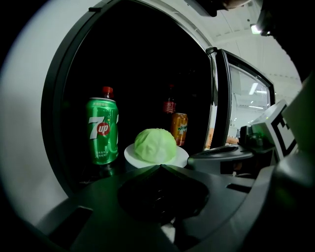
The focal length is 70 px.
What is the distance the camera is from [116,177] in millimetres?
53

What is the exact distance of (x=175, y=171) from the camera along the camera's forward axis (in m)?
0.07

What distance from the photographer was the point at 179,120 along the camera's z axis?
231mm

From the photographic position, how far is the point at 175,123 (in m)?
0.23

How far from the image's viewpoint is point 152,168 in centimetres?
8.3

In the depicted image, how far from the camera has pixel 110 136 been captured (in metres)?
0.12

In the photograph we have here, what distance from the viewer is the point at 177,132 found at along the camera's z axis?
0.24m
